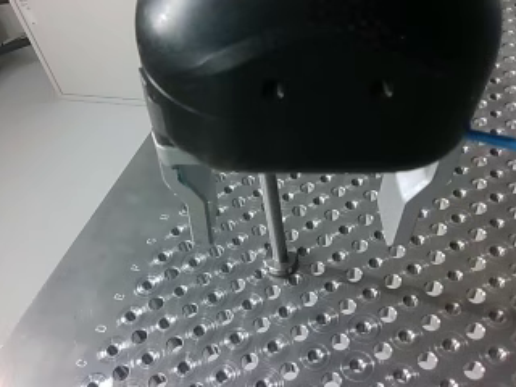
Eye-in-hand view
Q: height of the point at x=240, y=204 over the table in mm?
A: 0
